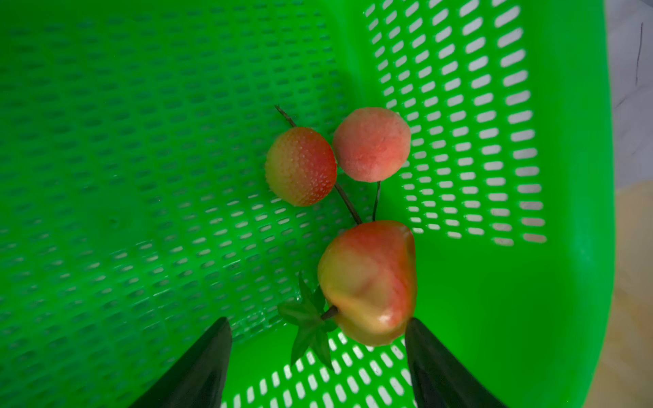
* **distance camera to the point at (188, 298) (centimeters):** 12.5
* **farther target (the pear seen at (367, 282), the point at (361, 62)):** point at (361, 62)
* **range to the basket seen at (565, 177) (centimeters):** 8.8
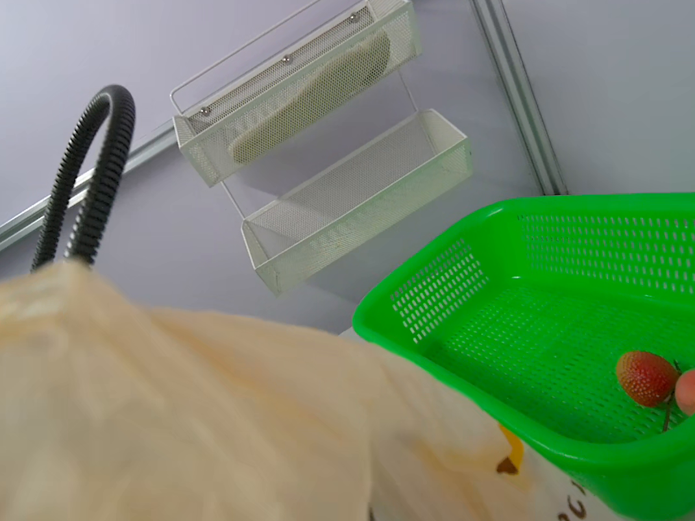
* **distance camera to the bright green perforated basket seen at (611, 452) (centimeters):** 23.8
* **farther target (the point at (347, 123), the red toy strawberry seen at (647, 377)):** point at (347, 123)
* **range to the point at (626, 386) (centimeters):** 35.0
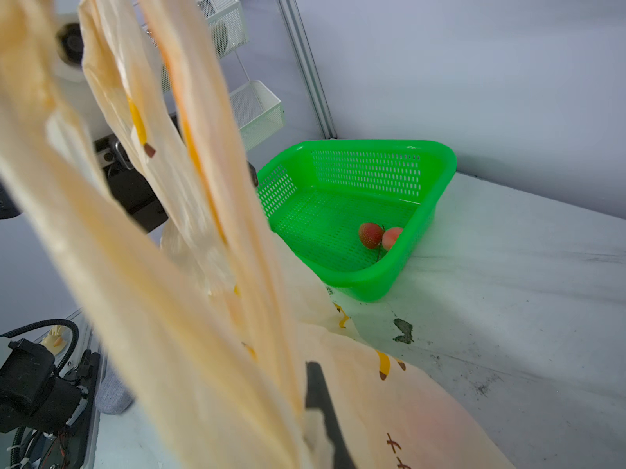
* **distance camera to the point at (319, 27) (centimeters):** 58.7
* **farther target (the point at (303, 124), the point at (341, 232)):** point at (303, 124)
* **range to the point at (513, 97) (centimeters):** 36.3
